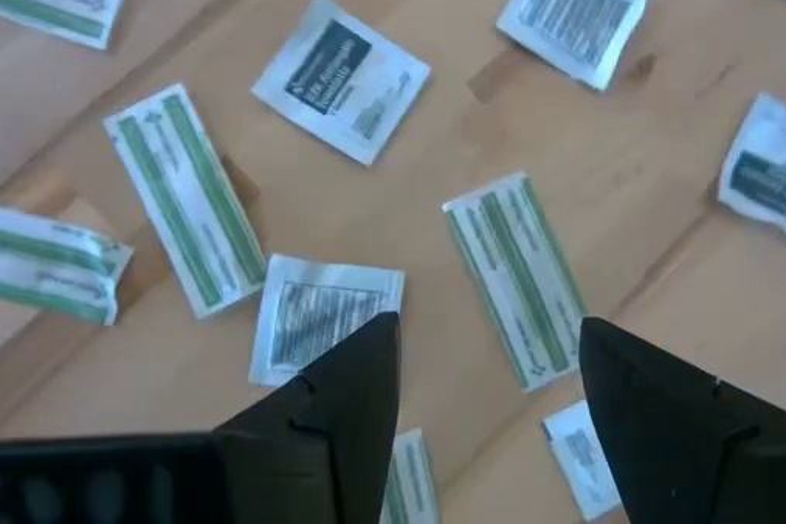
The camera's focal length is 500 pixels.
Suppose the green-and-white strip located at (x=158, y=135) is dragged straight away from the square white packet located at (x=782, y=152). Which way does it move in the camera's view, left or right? left
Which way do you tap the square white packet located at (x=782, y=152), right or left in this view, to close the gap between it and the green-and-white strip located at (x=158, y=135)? left
